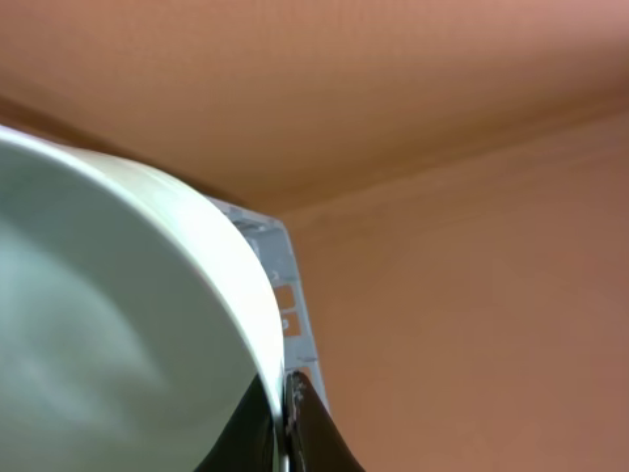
Work out how far point (x=156, y=148) is from the camera's viewpoint.

336 millimetres

Checking: how far is point (x=134, y=428) from point (x=189, y=95)?

210 millimetres

distance point (x=454, y=361) and point (x=156, y=148)

424 millimetres

Can you tell me whether point (x=189, y=95) or point (x=581, y=451) is closer to the camera?

point (x=189, y=95)

Give me the range from the camera to point (x=341, y=334).

570 millimetres

Please tell me the depth of point (x=134, y=428) as seen from the camera.

138 millimetres

